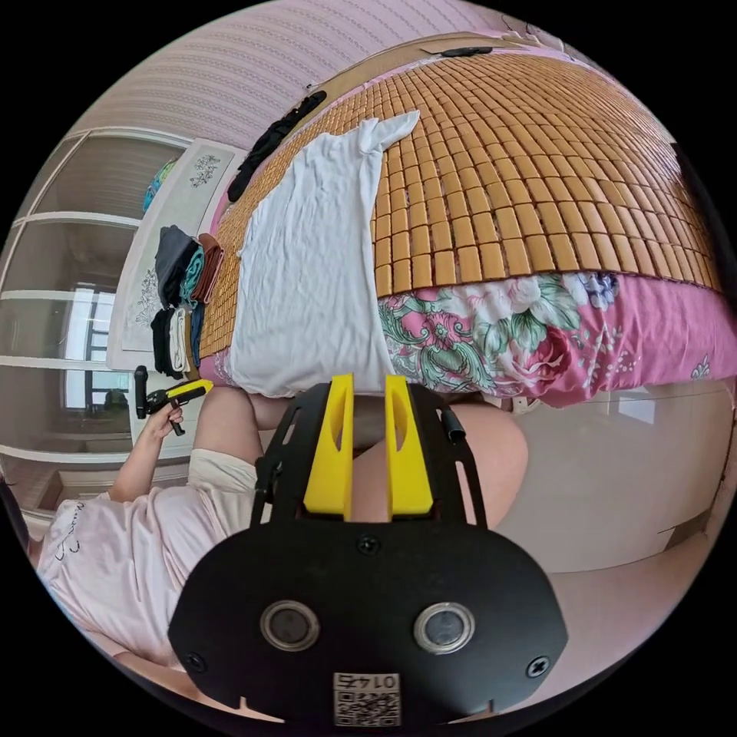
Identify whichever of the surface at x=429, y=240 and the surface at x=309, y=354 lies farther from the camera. The surface at x=309, y=354, it's more distant.
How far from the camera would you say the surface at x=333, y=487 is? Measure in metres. Roughly 0.063 m.
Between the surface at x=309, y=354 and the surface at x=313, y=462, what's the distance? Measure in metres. The distance is about 0.225 m.
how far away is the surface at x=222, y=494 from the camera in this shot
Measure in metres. 0.301 m or so.
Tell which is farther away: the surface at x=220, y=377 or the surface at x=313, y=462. Looks like the surface at x=220, y=377.
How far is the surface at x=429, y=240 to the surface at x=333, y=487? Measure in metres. It's about 0.217 m.
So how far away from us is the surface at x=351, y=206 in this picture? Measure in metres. 0.233 m, roughly.
